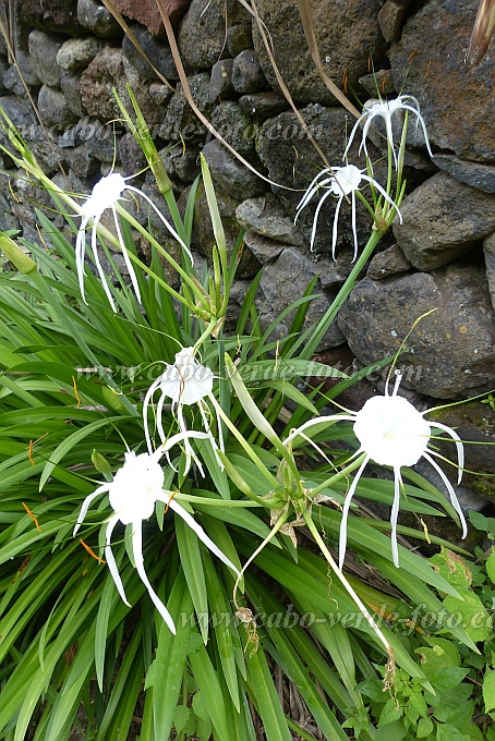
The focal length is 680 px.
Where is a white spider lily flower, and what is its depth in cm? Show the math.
Position in the image: (391, 449)
Edges: (387, 384), (398, 565)
Span in the image = √((398 − 387)² + (565 − 384)²) = 181 px
Real span ≈ 15.8 cm
Depth = focal length × real span ÷ span in the image = 680 × 15.8 ÷ 181 = 59.4 cm
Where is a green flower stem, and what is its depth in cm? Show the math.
Position in the image: (347, 583)
Edges: (303, 512), (393, 660)
Span in the image = √((393 − 303)² + (660 − 512)²) = 173 px
Real span ≈ 14.8 cm
Depth = focal length × real span ÷ span in the image = 680 × 14.8 ÷ 173 = 58.2 cm
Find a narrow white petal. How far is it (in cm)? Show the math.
Position in the image: (347, 512)
Edges: (340, 570), (366, 456)
Span in the image = √((366 − 340)² + (570 − 456)²) = 117 px
Real span ≈ 10.2 cm
Depth = focal length × real span ÷ span in the image = 680 × 10.2 ÷ 117 = 59.3 cm
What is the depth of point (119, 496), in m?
0.633
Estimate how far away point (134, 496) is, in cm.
62.8
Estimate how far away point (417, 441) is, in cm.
60.0
